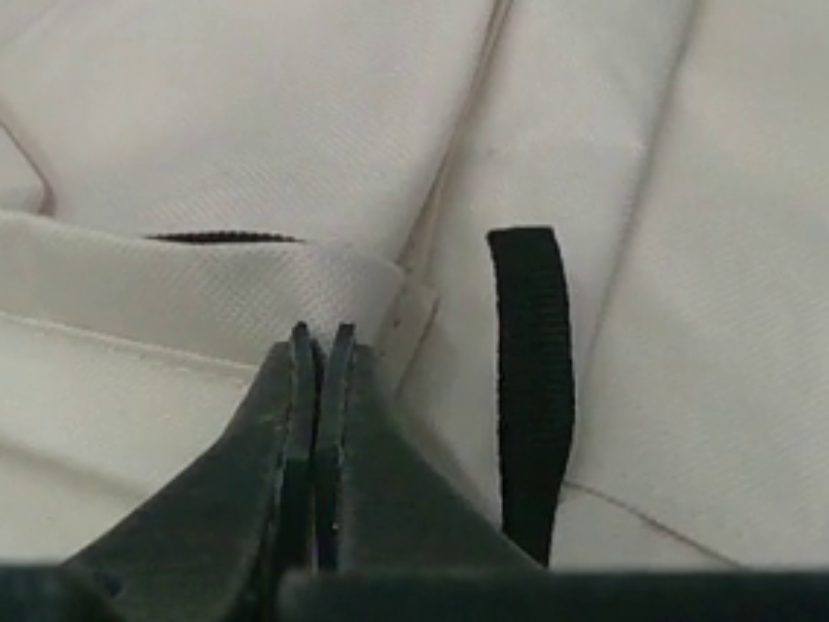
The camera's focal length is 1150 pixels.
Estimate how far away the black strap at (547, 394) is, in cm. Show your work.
Physical span: about 1.2 cm
Endpoints: (499, 397), (574, 393)
Apparent span = sqrt((574 - 499)^2 + (397 - 393)^2) = 75 px
Distance from the camera = focal length * physical span / apparent span = 1150 * 1.2 / 75 = 18.4 cm
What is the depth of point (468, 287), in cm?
19.4
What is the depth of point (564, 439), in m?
0.177
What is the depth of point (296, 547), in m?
0.087
